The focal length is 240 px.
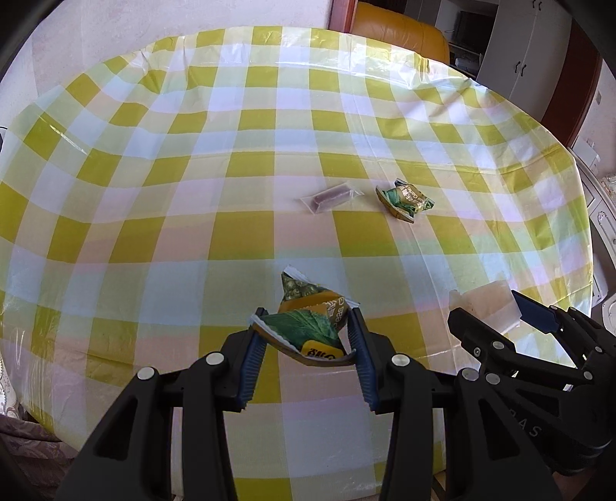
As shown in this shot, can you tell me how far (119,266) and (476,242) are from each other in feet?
1.269

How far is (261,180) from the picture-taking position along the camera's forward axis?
0.249 m

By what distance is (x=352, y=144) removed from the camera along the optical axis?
12.32 inches

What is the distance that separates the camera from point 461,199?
0.914 ft

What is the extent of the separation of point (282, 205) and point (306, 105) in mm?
229

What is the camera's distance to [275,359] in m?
0.149

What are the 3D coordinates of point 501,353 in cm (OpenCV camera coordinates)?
(9.1, 4.6, 7.7)

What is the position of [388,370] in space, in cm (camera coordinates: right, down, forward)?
(2.7, 3.9, 7.1)

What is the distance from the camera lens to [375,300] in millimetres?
181

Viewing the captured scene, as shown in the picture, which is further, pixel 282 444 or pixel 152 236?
pixel 152 236

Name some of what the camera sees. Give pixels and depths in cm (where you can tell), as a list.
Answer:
- crumpled green pea packet (308, 328): 9.7 cm
- purple bar (332, 197): 22.6 cm
- tabletop (153, 192): 22.6 cm
- orange chair (396, 32)

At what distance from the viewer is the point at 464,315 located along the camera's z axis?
0.117m

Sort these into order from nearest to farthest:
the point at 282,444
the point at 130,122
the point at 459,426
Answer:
the point at 459,426 → the point at 282,444 → the point at 130,122

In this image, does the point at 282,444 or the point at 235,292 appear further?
the point at 235,292

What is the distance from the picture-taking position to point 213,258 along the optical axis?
187 mm

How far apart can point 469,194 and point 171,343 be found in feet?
1.313

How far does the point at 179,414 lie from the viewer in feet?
0.376

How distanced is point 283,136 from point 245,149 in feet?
0.199
